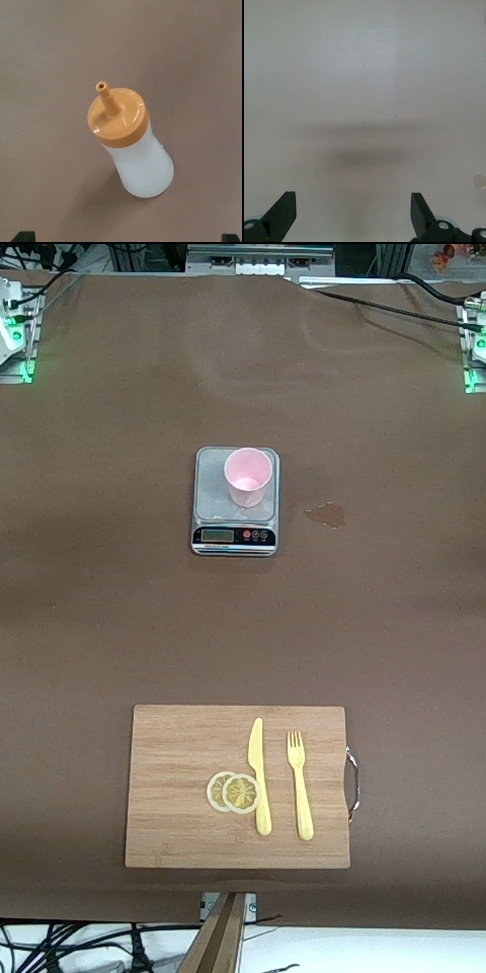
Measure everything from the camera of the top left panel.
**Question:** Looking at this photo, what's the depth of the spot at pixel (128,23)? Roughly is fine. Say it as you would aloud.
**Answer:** Fifty-six centimetres

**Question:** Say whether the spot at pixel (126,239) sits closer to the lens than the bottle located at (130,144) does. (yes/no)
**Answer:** No

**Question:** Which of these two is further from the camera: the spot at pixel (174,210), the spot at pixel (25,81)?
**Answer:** The spot at pixel (25,81)

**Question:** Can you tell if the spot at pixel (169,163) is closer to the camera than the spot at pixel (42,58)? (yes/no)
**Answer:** Yes

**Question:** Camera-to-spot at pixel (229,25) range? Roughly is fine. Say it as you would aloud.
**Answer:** Fifty-one centimetres

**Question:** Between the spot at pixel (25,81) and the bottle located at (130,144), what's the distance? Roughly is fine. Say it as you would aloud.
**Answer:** Thirty-two centimetres

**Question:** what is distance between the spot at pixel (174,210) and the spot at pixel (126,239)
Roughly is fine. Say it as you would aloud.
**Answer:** Seven centimetres

